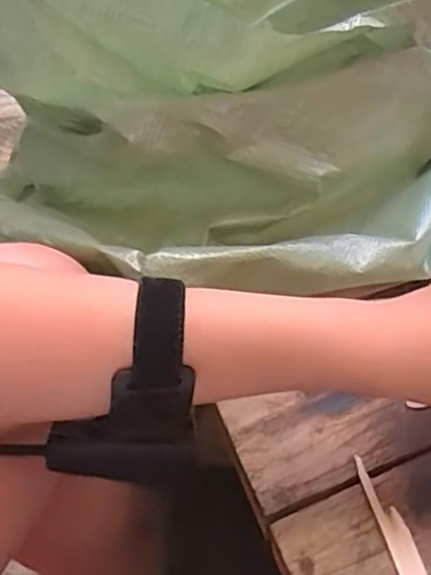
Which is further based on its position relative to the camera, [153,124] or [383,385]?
[153,124]

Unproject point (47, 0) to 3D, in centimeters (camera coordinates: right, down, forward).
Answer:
(-10.6, -18.4, 42.4)

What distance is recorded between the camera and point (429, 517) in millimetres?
336

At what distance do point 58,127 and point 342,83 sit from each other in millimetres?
205

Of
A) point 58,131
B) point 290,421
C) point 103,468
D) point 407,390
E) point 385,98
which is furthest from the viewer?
point 58,131

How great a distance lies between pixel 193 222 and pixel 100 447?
0.201 metres

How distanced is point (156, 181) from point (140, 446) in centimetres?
20.3

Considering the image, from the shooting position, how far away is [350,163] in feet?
1.445

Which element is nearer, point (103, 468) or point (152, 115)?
point (103, 468)

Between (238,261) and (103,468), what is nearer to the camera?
(103,468)

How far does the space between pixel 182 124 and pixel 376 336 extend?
0.195 meters

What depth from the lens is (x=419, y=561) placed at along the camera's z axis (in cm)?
31.9

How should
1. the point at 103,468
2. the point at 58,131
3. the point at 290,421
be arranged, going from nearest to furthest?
the point at 103,468, the point at 290,421, the point at 58,131

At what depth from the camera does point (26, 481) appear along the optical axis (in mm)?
355

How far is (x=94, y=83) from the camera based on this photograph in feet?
1.457

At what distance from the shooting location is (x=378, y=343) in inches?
11.86

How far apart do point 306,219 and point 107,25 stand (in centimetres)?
18.7

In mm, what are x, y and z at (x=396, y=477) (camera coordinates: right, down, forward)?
(100, 103, 359)

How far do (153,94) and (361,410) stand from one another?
244 mm

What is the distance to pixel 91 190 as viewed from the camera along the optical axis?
19.73 inches

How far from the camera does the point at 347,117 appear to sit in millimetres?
432

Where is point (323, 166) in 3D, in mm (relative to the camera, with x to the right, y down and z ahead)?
(73, -82, 432)

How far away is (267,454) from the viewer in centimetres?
38.1
